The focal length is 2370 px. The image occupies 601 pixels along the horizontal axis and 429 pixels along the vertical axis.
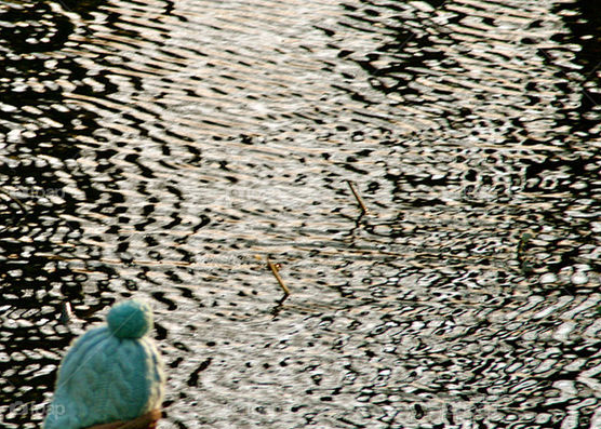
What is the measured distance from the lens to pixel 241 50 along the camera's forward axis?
20.2 m

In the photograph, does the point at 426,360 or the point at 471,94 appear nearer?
the point at 426,360

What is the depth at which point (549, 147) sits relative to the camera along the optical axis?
58.7ft

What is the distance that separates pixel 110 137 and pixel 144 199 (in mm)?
1706

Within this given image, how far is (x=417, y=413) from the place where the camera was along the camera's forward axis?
39.1ft

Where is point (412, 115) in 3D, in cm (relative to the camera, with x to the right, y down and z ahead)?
(87, -78, 1856)

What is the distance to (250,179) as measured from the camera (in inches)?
641

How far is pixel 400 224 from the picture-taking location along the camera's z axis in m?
15.5

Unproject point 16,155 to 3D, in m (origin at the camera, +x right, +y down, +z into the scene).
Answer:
(-1.99, -0.42, 16.55)

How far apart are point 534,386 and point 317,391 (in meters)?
1.20

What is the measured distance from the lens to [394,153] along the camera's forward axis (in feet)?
56.8

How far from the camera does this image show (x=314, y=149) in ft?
56.6

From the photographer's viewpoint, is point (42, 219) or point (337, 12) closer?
point (42, 219)

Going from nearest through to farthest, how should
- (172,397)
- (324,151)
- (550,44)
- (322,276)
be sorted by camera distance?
(172,397) → (322,276) → (324,151) → (550,44)

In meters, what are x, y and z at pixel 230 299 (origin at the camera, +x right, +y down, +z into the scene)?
(-0.40, 0.49, 13.72)

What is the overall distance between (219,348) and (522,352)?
1687mm

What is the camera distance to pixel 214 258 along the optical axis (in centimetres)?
1447

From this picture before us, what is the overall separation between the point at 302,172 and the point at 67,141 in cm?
177

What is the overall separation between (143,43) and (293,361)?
26.7 feet

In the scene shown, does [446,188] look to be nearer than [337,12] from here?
Yes

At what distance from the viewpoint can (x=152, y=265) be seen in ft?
46.4

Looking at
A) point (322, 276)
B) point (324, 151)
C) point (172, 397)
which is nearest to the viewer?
point (172, 397)

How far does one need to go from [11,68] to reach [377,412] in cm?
811
